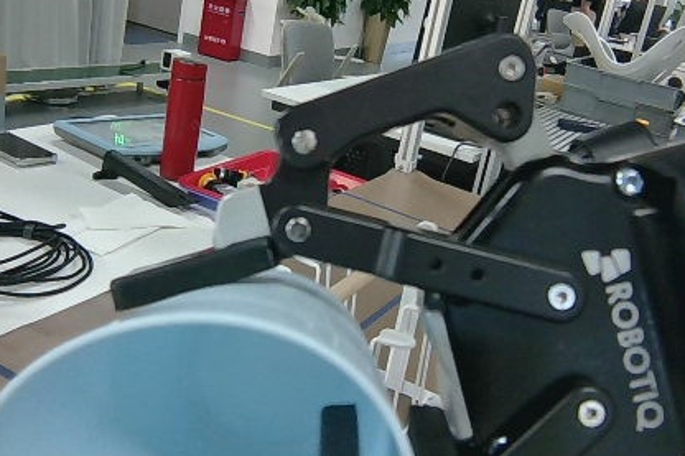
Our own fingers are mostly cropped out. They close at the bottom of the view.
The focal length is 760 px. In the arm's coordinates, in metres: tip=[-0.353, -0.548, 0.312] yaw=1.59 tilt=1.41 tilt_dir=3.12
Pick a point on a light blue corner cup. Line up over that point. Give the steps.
Light blue corner cup: at (177, 412)
Spot straight below the gripper: (396, 451)
Offset right in the picture ≈ -0.051 m
Offset up in the picture ≈ 0.040 m
Picture right, in the arm's axes = (cos(yaw), sin(yaw)) = (cos(1.59), sin(1.59)) = (-0.019, 1.000)
Picture up, in the arm's axes = (-sin(yaw), cos(yaw)) = (-1.000, -0.019)
Move = offset right × picture right + offset up × picture up = -0.051 × (-0.019, 1.000) + 0.040 × (-1.000, -0.019) = (-0.039, -0.052) m
New position = tip + move = (-0.353, -0.548) + (-0.039, -0.052) = (-0.392, -0.600) m
Distance to move = √((-0.039)² + (-0.052)²) = 0.065 m
Lined up already (within 0.02 m)? 0.065 ≥ 0.02, so no
